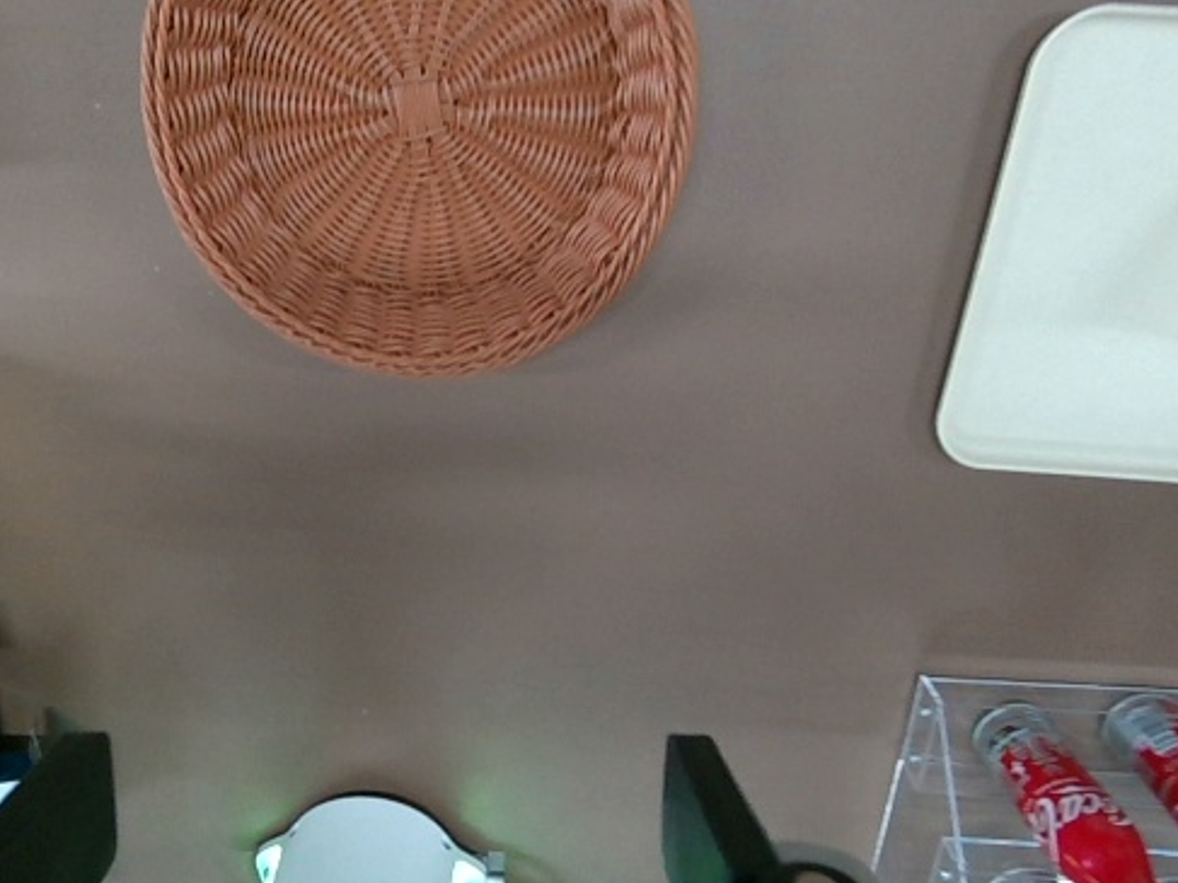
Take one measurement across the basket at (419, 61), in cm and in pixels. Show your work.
Actual size ≈ 29.0 cm
Edges: (146, 114), (693, 114)
Size in pixels = 693 − 146 = 547 px
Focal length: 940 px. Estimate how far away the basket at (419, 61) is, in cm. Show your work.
Depth = focal length × actual size / size in pixels = 940 × 29.0 / 547 = 49.8 cm
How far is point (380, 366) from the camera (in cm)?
54.9
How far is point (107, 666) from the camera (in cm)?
71.8
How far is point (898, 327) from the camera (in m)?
0.569
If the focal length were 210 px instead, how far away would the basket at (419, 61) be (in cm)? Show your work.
Depth = focal length × actual size / size in pixels = 210 × 29.0 / 547 = 11.1 cm
